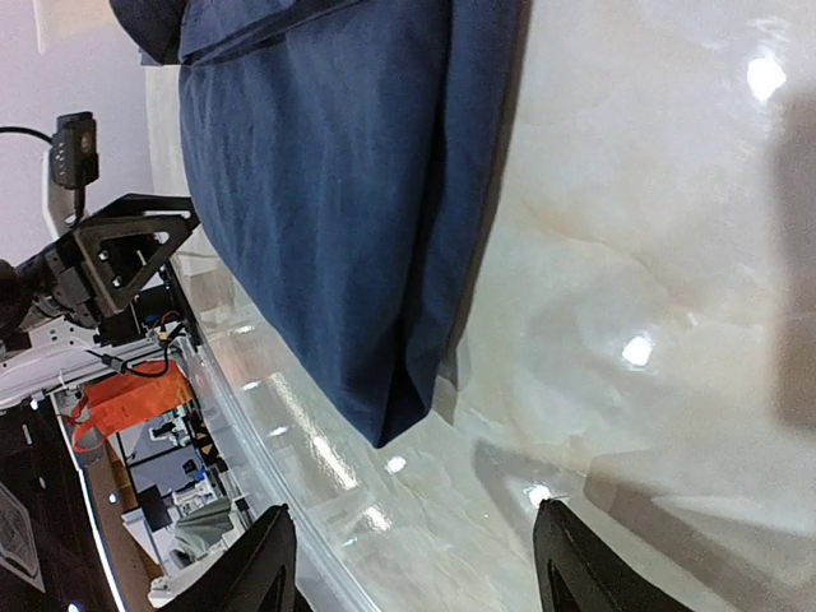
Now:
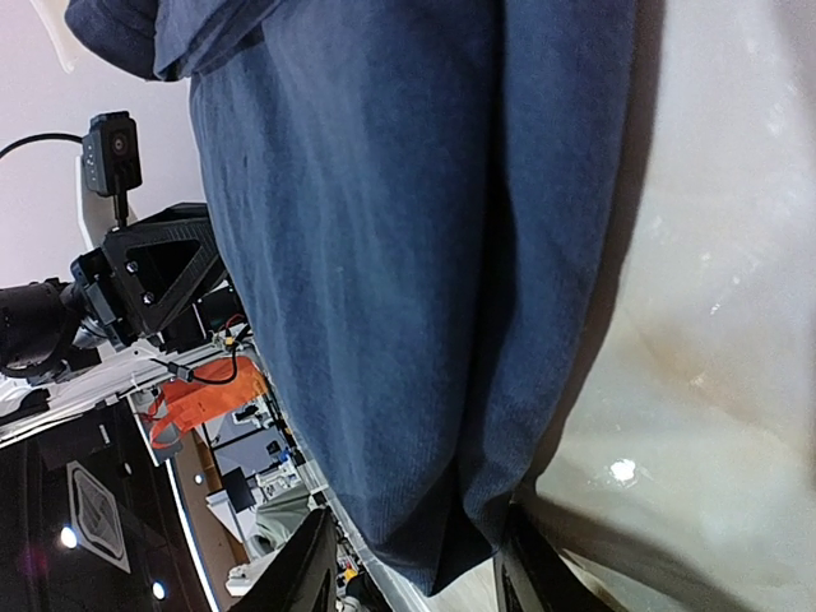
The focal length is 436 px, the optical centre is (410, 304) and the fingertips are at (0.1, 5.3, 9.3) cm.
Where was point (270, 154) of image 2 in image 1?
[280, 122]
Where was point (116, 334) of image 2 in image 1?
[88, 311]
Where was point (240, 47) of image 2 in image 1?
[257, 46]
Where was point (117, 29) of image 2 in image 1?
[150, 15]
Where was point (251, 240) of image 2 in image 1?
[248, 188]
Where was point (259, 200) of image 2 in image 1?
[263, 155]
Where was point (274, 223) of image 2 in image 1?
[277, 169]
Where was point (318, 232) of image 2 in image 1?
[318, 167]
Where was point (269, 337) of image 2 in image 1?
[257, 257]
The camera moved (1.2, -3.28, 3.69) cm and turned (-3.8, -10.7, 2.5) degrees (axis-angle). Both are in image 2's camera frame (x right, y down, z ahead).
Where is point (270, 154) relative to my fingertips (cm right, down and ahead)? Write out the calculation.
Same point in image 1: (280, 122)
Lens distortion: too large to triangulate
Estimated depth ≈ 9.0 cm
Right of the camera ≈ -3.1 cm
Down from the camera ≈ -3.3 cm
From the fingertips = (right, down, depth) - fingertips = (-3.1, -3.3, 9.0) - (0.1, 5.3, 9.3) = (-3.2, -8.6, -0.3) cm
Between the fingers? no
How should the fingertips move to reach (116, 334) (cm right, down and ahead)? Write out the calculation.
Same point in image 1: (88, 311)
Lens distortion: too large to triangulate
Estimated depth ≈ 22.5 cm
Right of the camera ≈ -18.0 cm
Down from the camera ≈ 1.8 cm
From the fingertips = (right, down, depth) - fingertips = (-18.0, 1.8, 22.5) - (0.1, 5.3, 9.3) = (-18.1, -3.5, 13.2) cm
Between the fingers? no
